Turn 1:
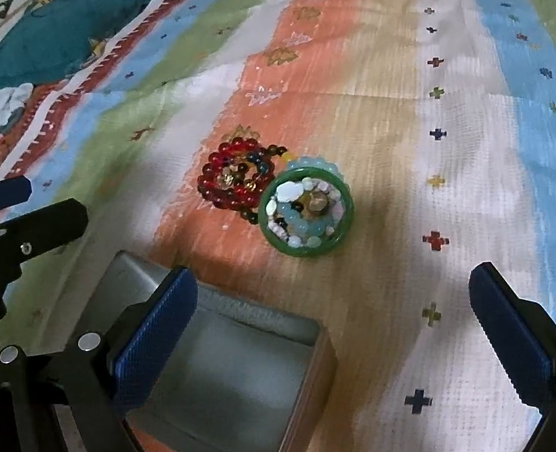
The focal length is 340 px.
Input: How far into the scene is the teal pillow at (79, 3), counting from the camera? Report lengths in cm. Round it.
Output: Close to 56 centimetres.
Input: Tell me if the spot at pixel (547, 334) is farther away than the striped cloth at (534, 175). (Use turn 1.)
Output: no
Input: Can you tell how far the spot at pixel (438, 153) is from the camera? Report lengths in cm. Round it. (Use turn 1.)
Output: About 27 centimetres.
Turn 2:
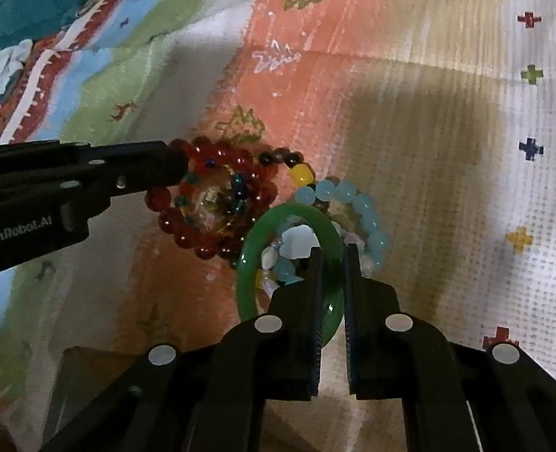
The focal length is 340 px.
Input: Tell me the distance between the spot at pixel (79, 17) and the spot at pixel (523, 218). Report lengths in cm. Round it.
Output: The distance is about 65 centimetres.
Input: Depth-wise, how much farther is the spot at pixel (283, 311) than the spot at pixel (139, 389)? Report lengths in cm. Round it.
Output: Around 3 centimetres deeper.
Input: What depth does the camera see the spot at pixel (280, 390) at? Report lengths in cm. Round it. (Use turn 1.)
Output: Roughly 14 centimetres from the viewpoint.
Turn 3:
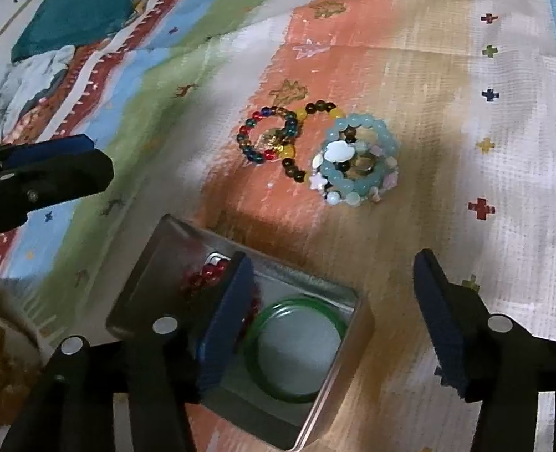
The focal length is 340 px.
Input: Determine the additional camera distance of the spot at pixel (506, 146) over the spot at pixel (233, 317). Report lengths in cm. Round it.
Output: The spot at pixel (506, 146) is farther by 11 centimetres.
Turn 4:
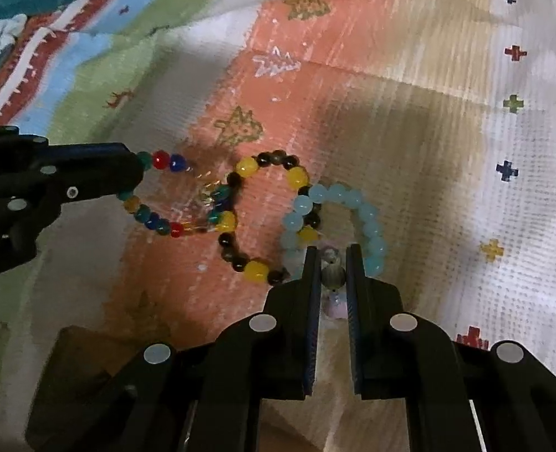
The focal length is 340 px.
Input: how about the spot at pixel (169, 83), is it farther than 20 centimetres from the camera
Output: yes
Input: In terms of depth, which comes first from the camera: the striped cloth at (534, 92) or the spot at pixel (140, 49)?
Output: The nearer one is the striped cloth at (534, 92).
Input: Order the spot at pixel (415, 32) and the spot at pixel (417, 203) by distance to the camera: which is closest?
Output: Going with the spot at pixel (417, 203).
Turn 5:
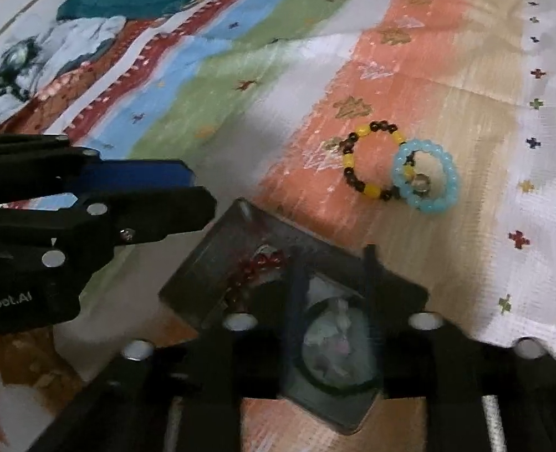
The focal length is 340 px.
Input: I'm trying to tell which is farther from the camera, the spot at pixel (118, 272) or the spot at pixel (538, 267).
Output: The spot at pixel (118, 272) lies farther out.
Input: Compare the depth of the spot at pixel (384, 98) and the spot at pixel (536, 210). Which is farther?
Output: The farther one is the spot at pixel (384, 98).
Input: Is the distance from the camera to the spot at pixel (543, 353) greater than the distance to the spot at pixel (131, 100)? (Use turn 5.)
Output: no
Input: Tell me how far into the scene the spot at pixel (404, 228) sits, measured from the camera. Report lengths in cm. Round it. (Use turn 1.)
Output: Close to 24 centimetres.
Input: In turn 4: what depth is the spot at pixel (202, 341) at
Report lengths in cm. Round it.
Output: That's 20 centimetres.
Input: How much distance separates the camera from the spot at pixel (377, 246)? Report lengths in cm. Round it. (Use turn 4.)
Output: Approximately 19 centimetres.
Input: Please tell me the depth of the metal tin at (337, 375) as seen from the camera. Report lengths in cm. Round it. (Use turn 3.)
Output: Around 15 centimetres.
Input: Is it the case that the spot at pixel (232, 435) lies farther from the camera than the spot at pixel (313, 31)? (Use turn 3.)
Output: no
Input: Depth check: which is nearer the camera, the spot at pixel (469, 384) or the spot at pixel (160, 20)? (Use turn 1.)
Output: the spot at pixel (469, 384)
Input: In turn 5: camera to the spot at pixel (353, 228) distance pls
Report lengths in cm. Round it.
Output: 27 centimetres, roughly.
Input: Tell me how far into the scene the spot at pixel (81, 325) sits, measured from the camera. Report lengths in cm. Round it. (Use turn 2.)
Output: The camera is 23 centimetres from the spot at pixel (81, 325).
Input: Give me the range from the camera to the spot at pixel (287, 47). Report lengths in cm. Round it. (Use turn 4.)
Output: 26 centimetres.
